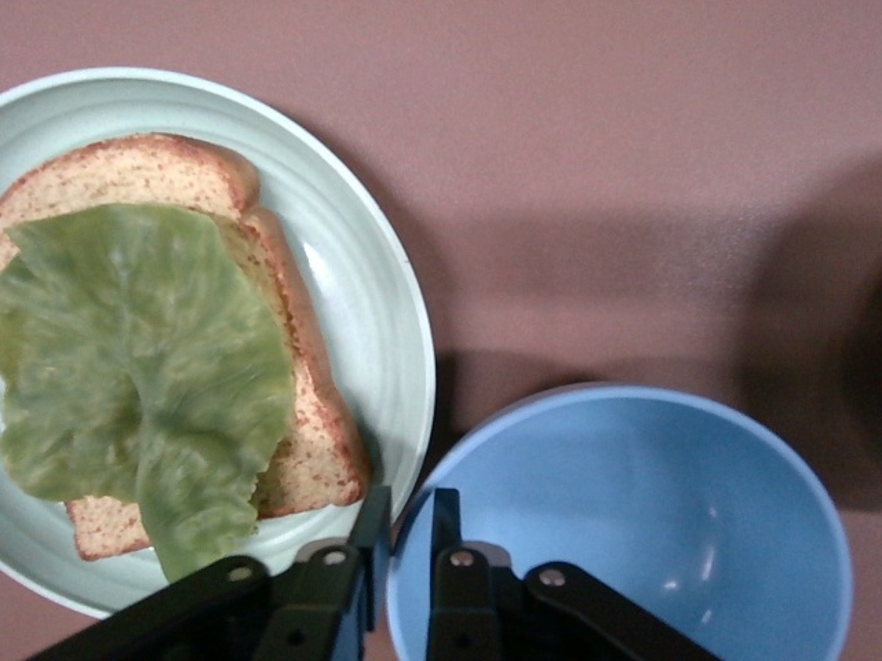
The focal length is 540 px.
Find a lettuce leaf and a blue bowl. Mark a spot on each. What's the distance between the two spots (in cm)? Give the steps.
Lettuce leaf: pixel (145, 368), depth: about 17.5 cm
Blue bowl: pixel (656, 489), depth: about 19.2 cm
Offset in the image plane: about 18.1 cm
Depth offset = 19.2 - 17.5 = 1.7 cm
Distance = sqrt(offset in the image plane^2 + depth offset^2) = sqrt(18.1^2 + 1.7^2) = 18.2 cm
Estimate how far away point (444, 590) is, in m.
0.105
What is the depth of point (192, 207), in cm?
17.2
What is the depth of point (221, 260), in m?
0.167
